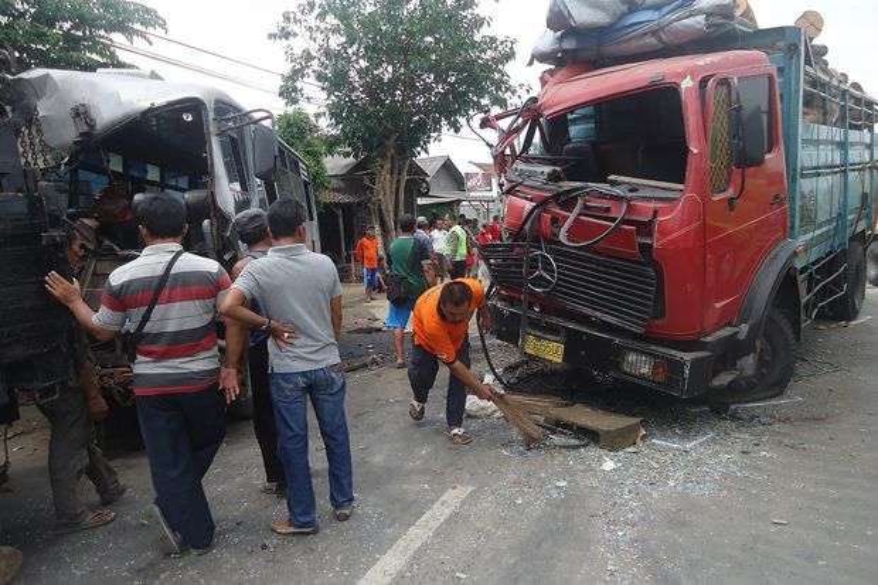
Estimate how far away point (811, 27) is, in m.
5.738
